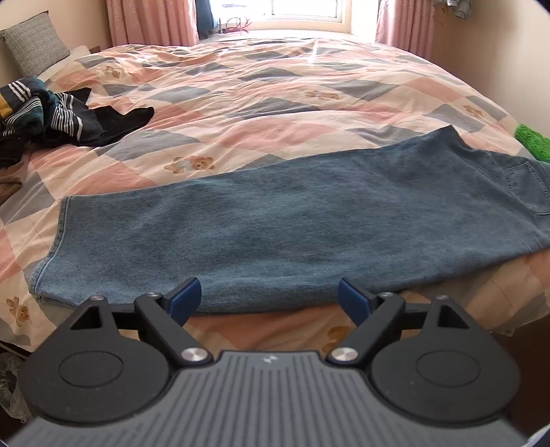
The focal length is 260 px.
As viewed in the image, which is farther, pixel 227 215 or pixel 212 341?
pixel 227 215

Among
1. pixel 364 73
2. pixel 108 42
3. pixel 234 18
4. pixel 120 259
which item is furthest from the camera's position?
pixel 234 18

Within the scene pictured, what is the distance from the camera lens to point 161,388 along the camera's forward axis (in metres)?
0.047

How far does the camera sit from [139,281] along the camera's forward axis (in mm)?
241

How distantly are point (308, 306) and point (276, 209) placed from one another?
11.0 centimetres

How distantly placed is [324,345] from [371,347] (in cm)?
16.4

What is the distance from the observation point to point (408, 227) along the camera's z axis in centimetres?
26.0

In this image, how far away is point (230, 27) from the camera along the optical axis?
190.5 cm

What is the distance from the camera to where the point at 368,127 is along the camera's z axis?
442 mm

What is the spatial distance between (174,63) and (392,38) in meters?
1.685

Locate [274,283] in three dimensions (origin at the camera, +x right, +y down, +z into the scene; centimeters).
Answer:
(0.3, 5.1, 21.6)

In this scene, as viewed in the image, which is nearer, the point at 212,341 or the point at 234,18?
the point at 212,341

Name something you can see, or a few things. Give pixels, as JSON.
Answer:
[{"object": "grey pillow", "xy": [33, 44]}]

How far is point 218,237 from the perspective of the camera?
0.261 meters

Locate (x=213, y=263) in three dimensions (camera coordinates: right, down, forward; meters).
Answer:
(-0.054, 0.038, 0.244)

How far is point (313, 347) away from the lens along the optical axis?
8.21 inches

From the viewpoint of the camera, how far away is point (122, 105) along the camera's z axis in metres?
0.612

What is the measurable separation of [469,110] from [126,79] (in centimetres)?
112.4
